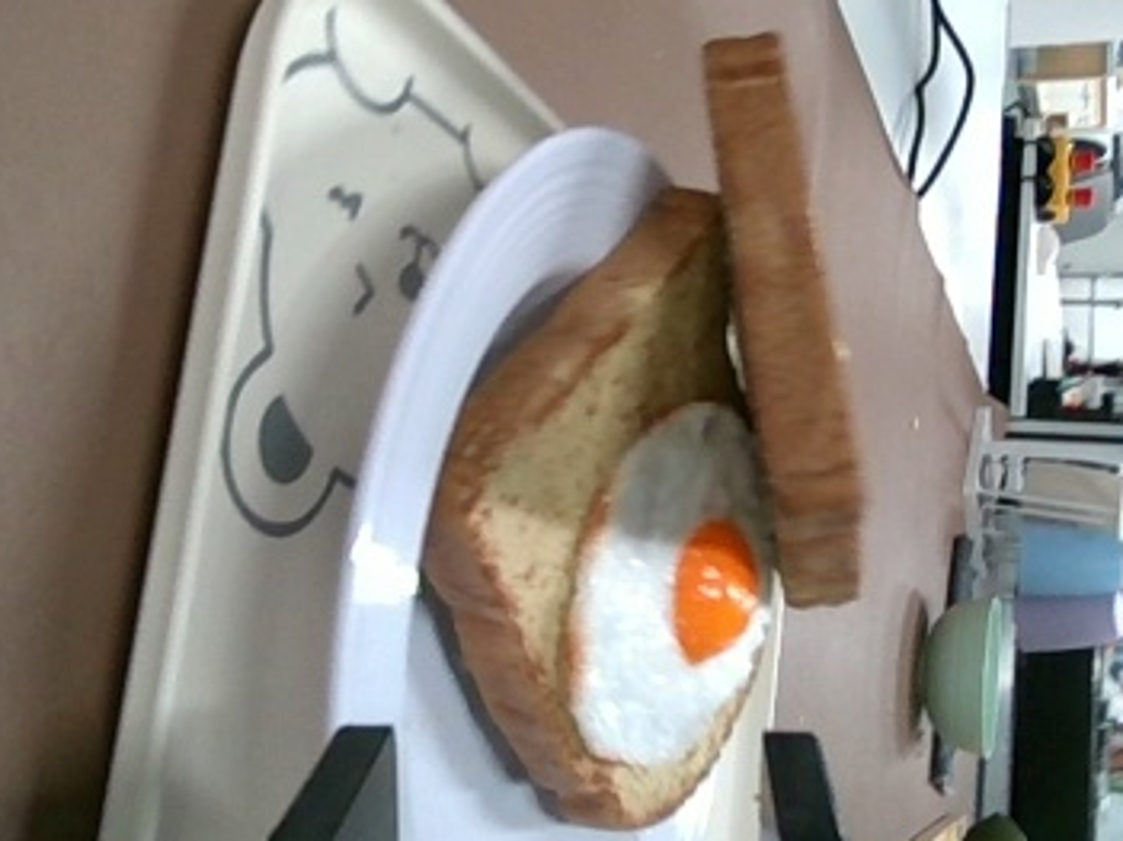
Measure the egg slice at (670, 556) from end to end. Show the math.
Actual size ~ 8.8 cm
Opposite edges: (670, 414), (670, 759)
Size in the image = 759 - 414 = 345 px
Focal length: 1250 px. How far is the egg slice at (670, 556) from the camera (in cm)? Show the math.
Depth = focal length * actual size / size in the image = 1250 * 8.8 / 345 = 31.9 cm
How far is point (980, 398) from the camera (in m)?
1.411
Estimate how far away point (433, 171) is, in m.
0.281
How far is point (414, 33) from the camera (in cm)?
26.2
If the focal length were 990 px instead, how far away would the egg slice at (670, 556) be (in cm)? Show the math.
Depth = focal length * actual size / size in the image = 990 * 8.8 / 345 = 25.3 cm
